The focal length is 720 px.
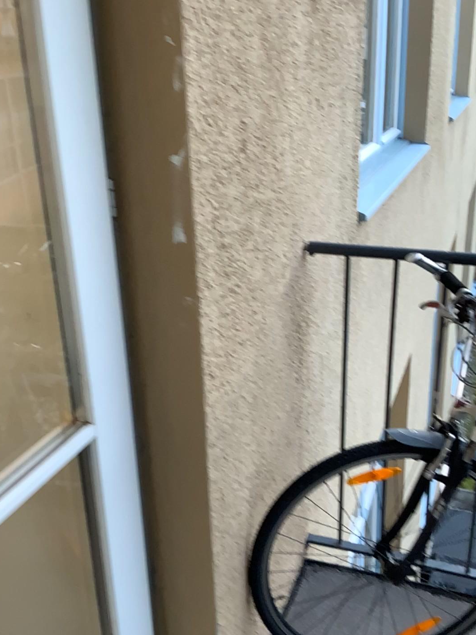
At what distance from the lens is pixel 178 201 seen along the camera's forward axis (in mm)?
1259

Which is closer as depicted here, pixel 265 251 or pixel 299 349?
pixel 265 251

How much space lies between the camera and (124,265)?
133 centimetres

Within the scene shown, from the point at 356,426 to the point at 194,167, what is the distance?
2.07 metres

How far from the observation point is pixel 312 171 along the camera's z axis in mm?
2034

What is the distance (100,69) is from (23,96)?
137mm

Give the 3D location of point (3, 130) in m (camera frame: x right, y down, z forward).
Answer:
(-0.47, -0.37, 1.43)

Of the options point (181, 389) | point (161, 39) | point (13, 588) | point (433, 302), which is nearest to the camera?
point (161, 39)

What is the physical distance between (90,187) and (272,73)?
646mm

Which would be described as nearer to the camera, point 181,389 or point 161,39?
point 161,39

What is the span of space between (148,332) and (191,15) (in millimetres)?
566

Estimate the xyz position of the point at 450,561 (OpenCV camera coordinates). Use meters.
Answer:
(0.62, 0.71, 2.10)

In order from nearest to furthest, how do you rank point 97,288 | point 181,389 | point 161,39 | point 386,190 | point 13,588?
point 161,39, point 97,288, point 181,389, point 13,588, point 386,190

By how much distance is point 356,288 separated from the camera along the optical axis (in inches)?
126

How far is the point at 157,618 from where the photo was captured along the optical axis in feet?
5.38

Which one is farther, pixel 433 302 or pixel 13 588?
pixel 13 588

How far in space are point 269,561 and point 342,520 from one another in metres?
1.01

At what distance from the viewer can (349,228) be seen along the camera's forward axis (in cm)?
257

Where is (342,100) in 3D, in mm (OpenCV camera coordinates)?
(342, -709, 2342)

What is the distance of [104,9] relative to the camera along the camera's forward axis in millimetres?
1136

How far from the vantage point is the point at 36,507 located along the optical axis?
1766mm

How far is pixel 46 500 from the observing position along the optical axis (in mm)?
1713

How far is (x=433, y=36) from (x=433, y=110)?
0.41m
